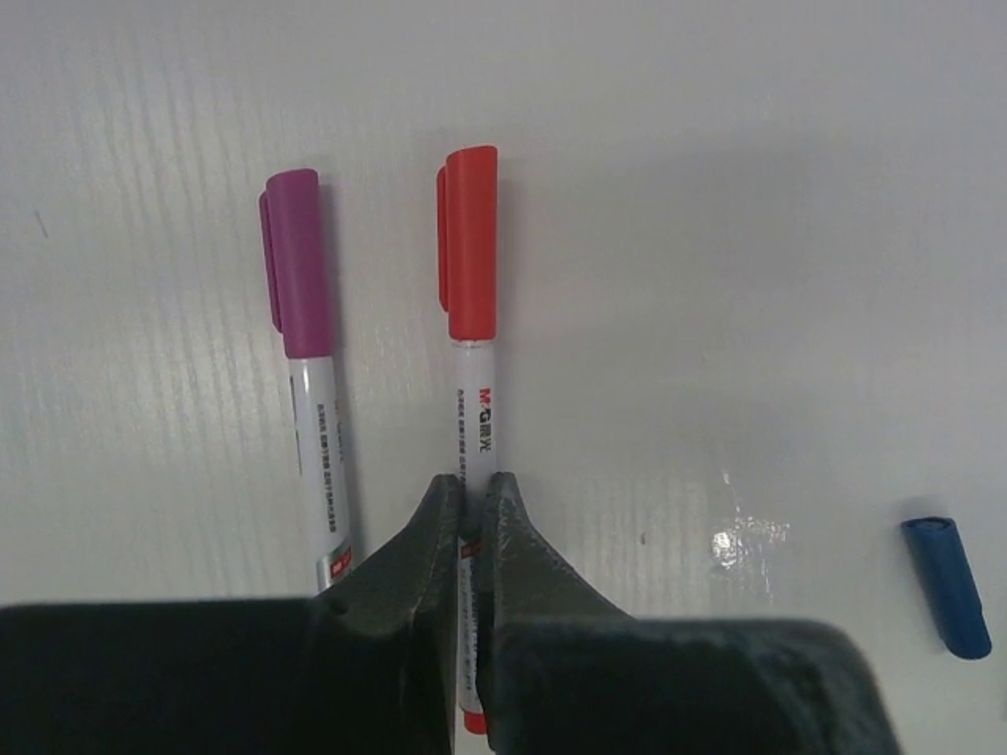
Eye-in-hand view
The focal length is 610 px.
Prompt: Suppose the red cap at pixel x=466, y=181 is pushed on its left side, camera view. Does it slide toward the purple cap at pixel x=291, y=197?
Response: No

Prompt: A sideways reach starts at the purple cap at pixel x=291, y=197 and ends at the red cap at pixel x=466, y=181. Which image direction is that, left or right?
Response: Right

